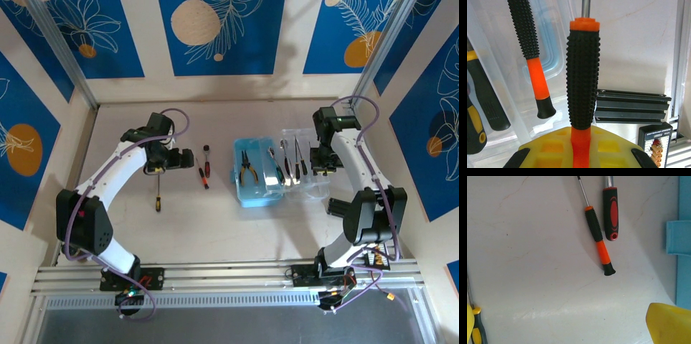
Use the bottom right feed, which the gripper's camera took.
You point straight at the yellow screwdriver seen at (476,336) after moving 0.10 m left and 0.11 m down.
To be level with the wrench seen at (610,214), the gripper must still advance 0.14 m.
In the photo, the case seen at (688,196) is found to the right of the gripper.
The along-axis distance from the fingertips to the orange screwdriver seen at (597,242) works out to 0.14 m.
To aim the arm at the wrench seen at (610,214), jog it 0.06 m right and 0.02 m up.
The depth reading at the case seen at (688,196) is 0.23 m.
